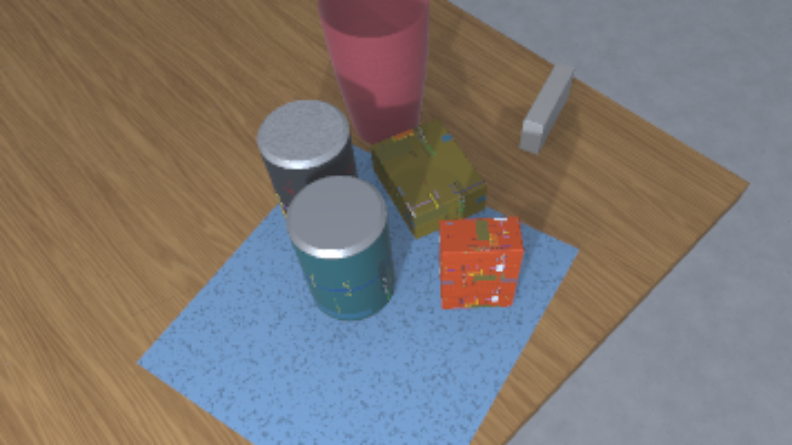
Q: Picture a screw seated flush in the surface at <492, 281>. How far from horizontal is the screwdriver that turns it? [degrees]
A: 0
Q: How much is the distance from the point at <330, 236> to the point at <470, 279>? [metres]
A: 0.117
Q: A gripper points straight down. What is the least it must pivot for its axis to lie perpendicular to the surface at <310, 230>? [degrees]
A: 1
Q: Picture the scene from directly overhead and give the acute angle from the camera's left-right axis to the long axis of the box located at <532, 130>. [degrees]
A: 62
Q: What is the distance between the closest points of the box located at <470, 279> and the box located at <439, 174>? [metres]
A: 0.045
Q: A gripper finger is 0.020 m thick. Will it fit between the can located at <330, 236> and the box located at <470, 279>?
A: yes
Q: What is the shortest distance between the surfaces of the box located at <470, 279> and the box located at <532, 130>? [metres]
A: 0.142
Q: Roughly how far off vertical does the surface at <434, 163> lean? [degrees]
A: 90
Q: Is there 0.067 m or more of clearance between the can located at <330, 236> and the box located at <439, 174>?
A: no
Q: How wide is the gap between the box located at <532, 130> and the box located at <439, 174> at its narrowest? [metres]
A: 0.067
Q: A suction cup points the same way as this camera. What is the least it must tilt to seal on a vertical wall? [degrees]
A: 55
